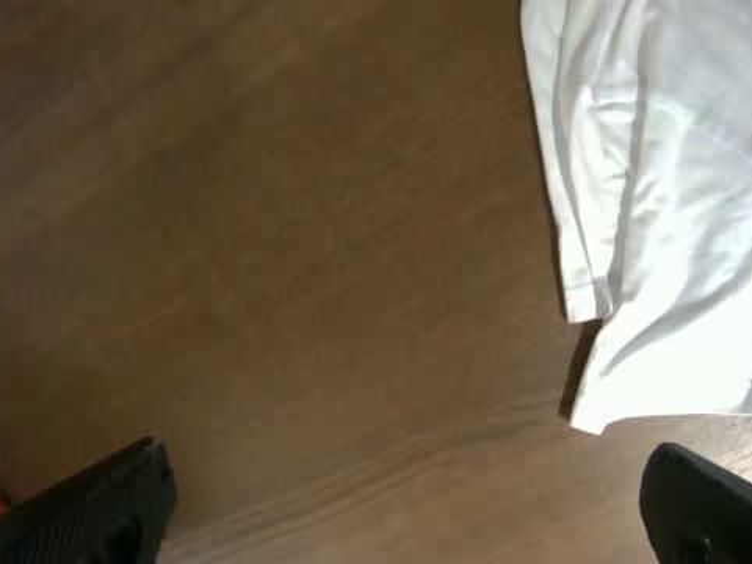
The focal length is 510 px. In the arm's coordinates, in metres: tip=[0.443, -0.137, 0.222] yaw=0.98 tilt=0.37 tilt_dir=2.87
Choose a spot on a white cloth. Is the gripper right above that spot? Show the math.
White cloth: pixel (723, 108)
Where the gripper would land: (452, 307)
Error right in the picture ≈ 0.151 m
Error up in the picture ≈ 0.117 m
Picture right, in the arm's axes = (cos(yaw), sin(yaw)) = (cos(0.98), sin(0.98)) = (0.557, 0.830)
Picture up, in the arm's axes = (-sin(yaw), cos(yaw)) = (-0.830, 0.557)
Move = error right * picture right + error up * picture up = 0.151 * (0.557, 0.830) + 0.117 * (-0.830, 0.557) = (-0.013, 0.190) m
Goal = tip + move = (0.443, -0.137) + (-0.013, 0.190) = (0.430, 0.053) m
Length of the move = sqrt((-0.013)^2 + 0.190^2) = 0.190 m
Lined up (within 0.02 m)? 0.190 >= 0.02, so no
